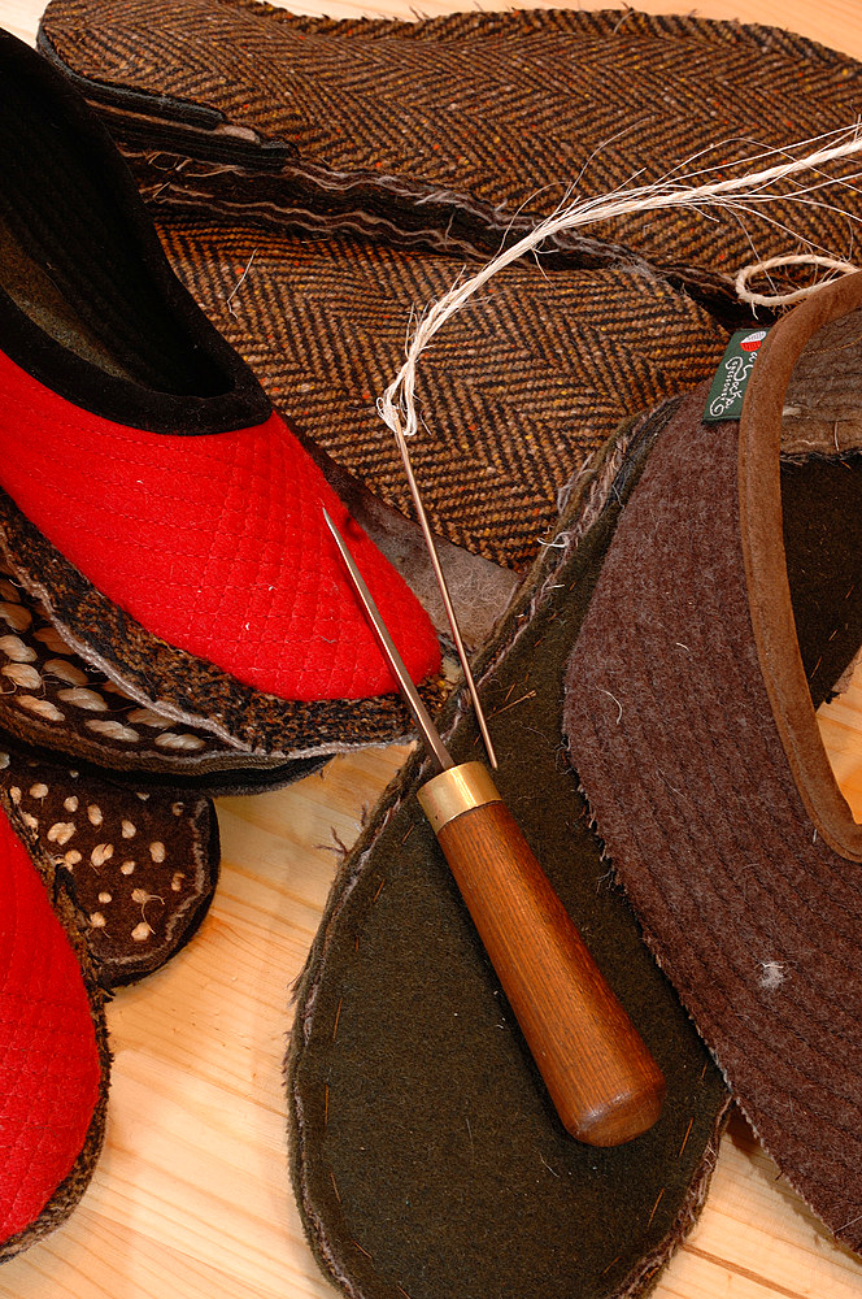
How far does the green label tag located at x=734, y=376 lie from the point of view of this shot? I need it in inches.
roughly 15.5 inches
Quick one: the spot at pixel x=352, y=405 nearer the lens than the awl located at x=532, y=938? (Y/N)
N
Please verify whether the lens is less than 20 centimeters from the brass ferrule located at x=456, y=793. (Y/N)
N
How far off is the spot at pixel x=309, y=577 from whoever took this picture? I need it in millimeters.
roughly 396 millimeters
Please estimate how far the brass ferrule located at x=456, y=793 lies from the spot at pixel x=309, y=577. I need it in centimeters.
roughly 7.4 centimeters
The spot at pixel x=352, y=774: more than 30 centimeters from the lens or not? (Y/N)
Y
